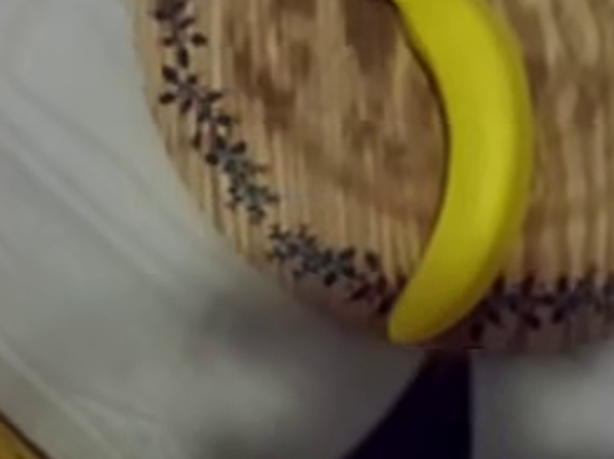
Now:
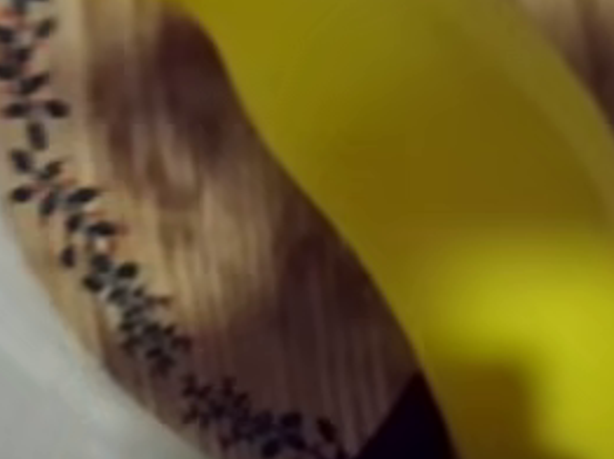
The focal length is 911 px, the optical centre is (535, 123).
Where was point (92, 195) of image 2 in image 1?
[218, 96]
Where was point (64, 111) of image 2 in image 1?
[204, 40]
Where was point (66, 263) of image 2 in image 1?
[195, 145]
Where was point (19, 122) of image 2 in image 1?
[171, 49]
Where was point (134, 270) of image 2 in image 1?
[243, 147]
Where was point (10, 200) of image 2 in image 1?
[158, 103]
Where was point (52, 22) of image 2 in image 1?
out of view
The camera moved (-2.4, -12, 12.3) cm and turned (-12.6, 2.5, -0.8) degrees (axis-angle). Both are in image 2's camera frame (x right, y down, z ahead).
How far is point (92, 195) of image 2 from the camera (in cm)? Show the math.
In image 1: (218, 96)
Lens distortion: too large to triangulate
Estimated depth ≈ 25.3 cm
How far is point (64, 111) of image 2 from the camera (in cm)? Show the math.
In image 1: (204, 40)
Lens distortion: too large to triangulate
Estimated depth ≈ 24.9 cm
